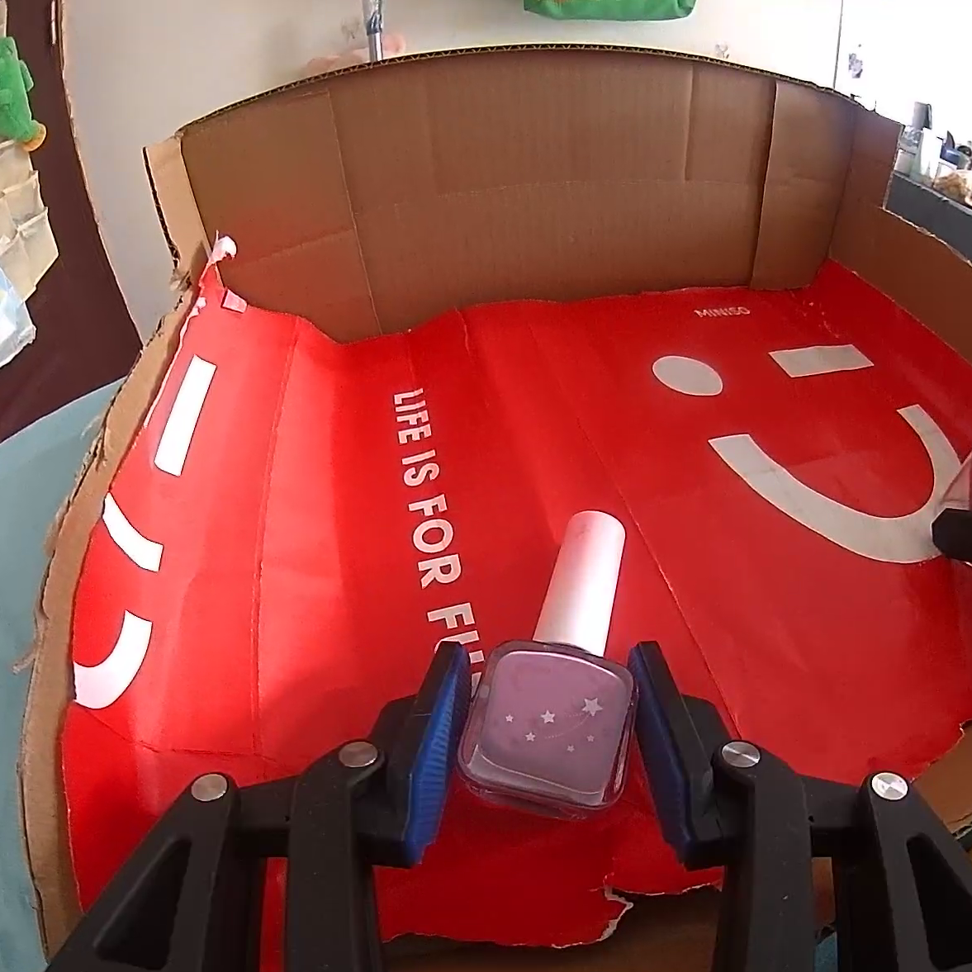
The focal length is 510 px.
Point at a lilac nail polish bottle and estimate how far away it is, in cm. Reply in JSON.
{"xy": [542, 743], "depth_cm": 9.4}
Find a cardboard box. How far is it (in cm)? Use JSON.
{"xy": [391, 195], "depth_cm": 18.0}
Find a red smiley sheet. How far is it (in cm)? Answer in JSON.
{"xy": [772, 445], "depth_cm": 18.0}
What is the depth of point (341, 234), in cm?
18.6
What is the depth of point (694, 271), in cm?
25.1
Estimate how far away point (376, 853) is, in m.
0.060
